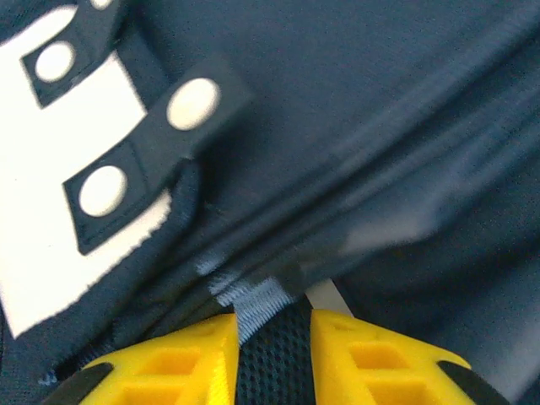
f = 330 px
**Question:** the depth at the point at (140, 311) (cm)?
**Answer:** 7.9

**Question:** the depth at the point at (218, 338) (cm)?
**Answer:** 7.4

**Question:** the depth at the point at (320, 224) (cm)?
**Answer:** 7.7

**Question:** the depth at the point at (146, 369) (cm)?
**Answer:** 6.4

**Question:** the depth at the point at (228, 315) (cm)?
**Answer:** 8.6

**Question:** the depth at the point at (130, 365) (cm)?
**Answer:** 6.4

